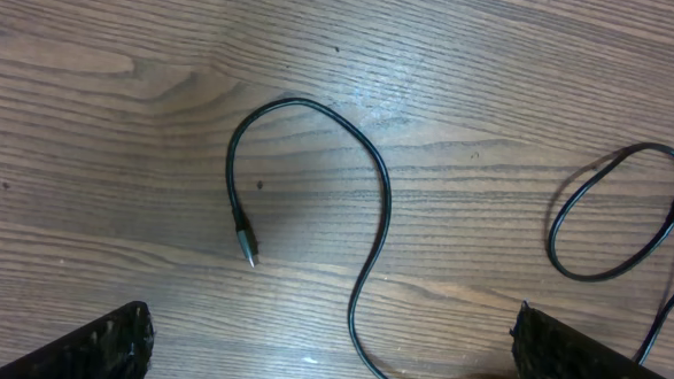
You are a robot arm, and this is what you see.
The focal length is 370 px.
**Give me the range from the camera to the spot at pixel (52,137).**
I'd estimate 0.242 meters.

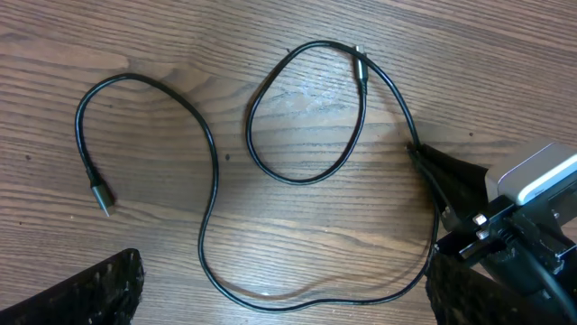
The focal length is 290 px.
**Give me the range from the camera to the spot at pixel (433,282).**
I'd estimate 0.092 meters.

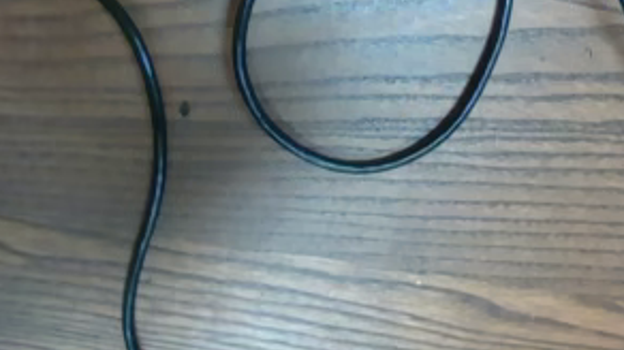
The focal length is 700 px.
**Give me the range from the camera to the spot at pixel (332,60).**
I'd estimate 0.265 meters.

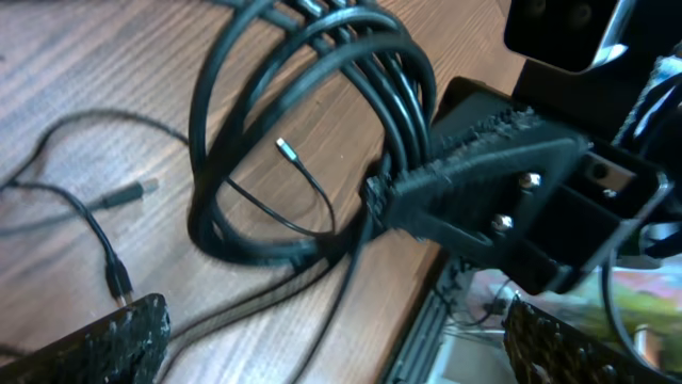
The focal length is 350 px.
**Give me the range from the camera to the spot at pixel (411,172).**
I'd estimate 0.119 meters.

